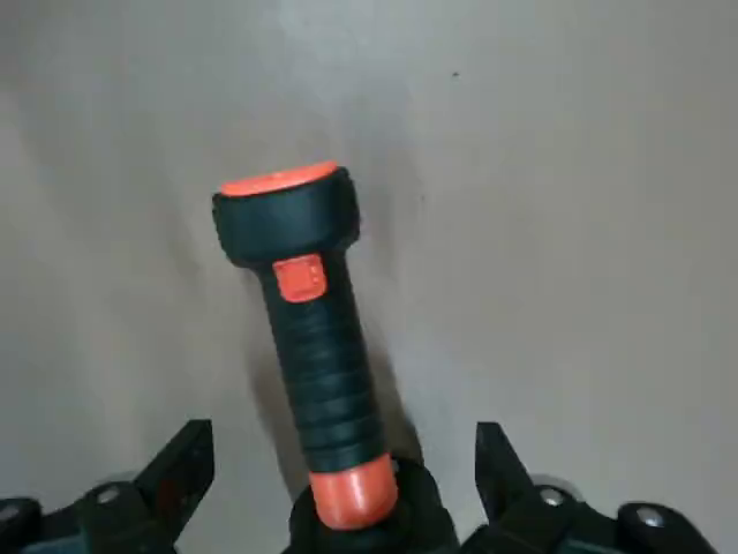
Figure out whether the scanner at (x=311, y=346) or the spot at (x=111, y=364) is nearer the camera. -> the scanner at (x=311, y=346)
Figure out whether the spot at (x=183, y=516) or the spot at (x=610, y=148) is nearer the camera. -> the spot at (x=183, y=516)
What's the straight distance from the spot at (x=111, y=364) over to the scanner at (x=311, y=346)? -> around 121 millimeters
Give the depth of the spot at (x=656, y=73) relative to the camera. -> around 212 millimeters
